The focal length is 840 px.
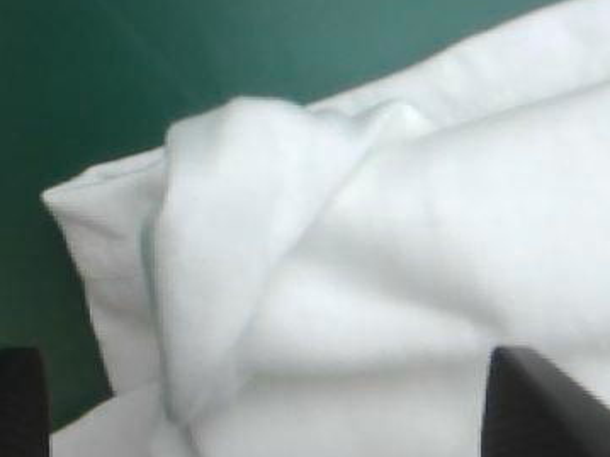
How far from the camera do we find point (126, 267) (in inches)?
6.64

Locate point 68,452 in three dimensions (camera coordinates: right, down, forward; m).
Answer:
(-0.048, 0.046, 0.172)

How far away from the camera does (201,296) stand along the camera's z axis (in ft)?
0.47

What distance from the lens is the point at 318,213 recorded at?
154 millimetres

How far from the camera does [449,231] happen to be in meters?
0.15

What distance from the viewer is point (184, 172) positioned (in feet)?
0.46

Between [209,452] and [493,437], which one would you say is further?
[209,452]

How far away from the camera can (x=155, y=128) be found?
181mm

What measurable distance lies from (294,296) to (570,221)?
0.05 m

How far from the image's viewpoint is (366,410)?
164mm

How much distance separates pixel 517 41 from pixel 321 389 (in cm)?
8.0

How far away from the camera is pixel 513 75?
17.3 centimetres

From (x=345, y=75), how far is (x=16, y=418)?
0.10 m

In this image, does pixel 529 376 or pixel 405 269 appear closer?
pixel 529 376

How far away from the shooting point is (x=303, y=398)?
0.16 metres

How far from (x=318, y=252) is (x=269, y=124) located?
0.03 meters

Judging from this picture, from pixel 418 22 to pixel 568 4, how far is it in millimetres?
30

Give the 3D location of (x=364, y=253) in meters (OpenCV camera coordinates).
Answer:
(0.011, 0.005, 0.156)

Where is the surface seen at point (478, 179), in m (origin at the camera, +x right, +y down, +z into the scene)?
(0.032, -0.009, 0.158)

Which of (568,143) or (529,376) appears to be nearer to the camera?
(529,376)
